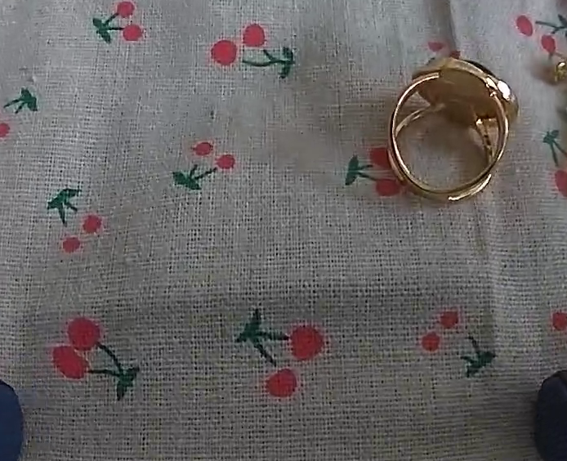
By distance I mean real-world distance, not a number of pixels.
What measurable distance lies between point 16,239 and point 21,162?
0.018 m

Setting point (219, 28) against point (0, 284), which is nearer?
point (0, 284)

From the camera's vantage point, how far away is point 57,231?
116 millimetres

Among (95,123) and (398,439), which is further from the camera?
(95,123)

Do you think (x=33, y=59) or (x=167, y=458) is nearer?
(x=167, y=458)

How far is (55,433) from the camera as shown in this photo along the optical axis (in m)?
0.099

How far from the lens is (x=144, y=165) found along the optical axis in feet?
0.400

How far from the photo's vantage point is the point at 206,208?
0.118m

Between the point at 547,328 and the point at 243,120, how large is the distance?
2.98 inches

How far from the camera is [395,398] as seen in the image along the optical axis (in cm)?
10.2

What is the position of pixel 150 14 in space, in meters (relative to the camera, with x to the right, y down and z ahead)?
(-0.032, -0.051, 0.135)

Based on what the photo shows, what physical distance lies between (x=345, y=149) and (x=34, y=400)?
0.079 meters

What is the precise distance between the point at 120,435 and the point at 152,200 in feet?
0.153

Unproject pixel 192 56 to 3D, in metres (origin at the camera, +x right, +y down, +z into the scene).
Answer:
(-0.021, -0.039, 0.131)

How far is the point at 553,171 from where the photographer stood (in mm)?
122

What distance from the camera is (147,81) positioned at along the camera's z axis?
129 mm

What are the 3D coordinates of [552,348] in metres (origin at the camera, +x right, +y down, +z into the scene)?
(0.051, 0.023, 0.105)

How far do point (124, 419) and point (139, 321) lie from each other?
0.061 ft

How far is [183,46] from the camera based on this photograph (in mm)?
132

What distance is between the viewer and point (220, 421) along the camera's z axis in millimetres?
101

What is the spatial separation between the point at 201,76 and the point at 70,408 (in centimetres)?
7.5
